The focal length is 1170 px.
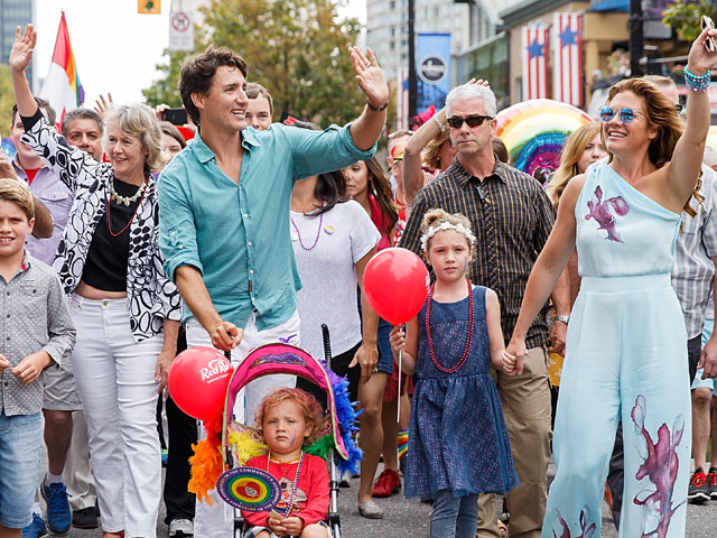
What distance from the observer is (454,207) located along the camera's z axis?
6519 mm

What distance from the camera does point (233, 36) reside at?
3695cm

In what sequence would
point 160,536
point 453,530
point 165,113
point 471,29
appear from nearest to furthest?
1. point 453,530
2. point 160,536
3. point 165,113
4. point 471,29

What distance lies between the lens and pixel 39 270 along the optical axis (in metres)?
5.88

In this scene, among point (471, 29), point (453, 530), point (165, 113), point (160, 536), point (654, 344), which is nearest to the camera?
point (654, 344)

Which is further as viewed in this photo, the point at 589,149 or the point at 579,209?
the point at 589,149

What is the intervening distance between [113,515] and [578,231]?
3.00 m

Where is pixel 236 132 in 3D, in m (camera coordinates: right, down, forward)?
(-0.56, -0.63, 5.41)

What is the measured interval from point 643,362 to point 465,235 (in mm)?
1461

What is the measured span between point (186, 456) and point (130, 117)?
2188mm

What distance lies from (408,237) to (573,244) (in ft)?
4.61

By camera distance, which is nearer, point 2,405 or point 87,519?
point 2,405

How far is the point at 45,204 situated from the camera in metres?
7.55

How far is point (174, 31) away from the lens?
2748 cm

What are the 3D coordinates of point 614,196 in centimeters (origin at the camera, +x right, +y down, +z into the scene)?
(110, -31, 503)

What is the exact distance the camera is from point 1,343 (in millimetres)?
5671

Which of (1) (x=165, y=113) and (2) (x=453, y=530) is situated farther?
(1) (x=165, y=113)

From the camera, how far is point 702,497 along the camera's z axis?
7.77m

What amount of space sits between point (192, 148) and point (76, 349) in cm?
156

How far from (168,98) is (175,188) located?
3651cm

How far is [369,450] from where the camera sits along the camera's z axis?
770 cm

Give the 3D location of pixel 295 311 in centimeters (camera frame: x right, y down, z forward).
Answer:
(-30, 20, 557)

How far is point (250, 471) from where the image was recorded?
4.91 m
